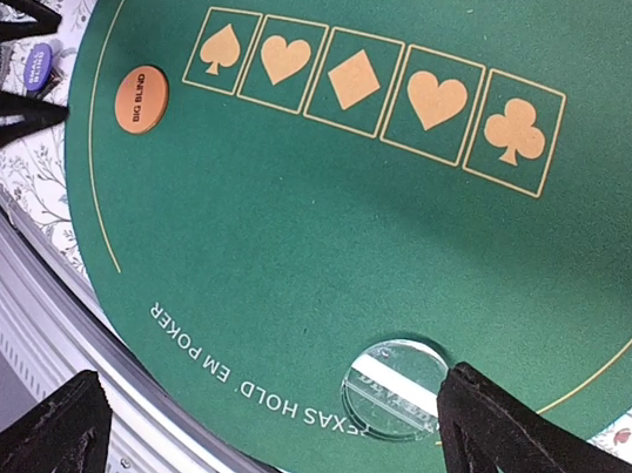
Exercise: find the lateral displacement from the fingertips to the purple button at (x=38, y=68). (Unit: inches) 8.4 inches to the left
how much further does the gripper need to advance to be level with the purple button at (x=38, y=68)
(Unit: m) 0.273 metres
